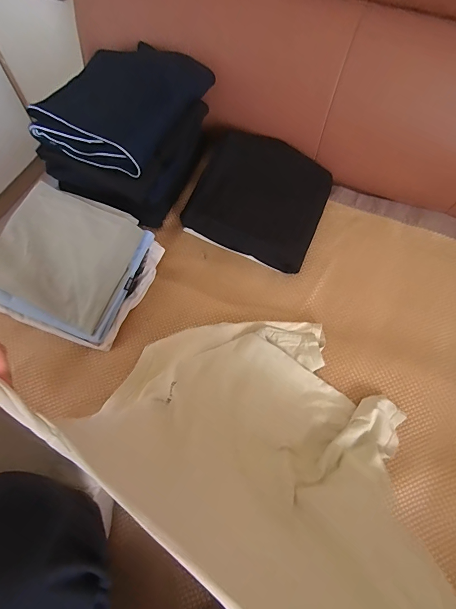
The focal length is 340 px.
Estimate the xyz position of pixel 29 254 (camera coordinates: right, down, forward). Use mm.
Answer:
(-345, -86, 591)

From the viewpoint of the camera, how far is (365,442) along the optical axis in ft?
1.692

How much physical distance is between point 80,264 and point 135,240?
3.99 inches

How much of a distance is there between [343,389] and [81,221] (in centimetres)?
53.1

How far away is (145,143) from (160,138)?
1.18 inches

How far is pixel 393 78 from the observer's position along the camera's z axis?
63.7 centimetres

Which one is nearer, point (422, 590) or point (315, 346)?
point (422, 590)

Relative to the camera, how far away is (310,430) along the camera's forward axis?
527 mm

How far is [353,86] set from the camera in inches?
25.93

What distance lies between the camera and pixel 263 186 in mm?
692

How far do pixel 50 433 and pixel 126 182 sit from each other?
50.8cm

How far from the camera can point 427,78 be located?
24.55 inches

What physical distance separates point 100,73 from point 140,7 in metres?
0.208

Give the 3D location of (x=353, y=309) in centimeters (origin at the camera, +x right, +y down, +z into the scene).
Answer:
(23.4, 1.0, 63.3)

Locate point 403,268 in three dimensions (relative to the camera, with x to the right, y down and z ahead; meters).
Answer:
(0.345, -0.070, 0.669)

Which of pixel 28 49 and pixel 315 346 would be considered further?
pixel 28 49

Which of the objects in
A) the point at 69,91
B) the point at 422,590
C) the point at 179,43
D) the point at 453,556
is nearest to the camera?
the point at 422,590

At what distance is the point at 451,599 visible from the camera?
31.2 centimetres

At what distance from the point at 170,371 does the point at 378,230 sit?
0.513 metres

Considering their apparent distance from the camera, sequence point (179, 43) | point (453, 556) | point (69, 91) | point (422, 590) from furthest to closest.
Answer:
point (179, 43) > point (69, 91) > point (453, 556) > point (422, 590)

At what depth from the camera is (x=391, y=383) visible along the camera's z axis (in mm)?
574

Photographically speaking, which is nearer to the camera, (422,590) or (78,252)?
(422,590)

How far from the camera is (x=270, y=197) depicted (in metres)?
0.687
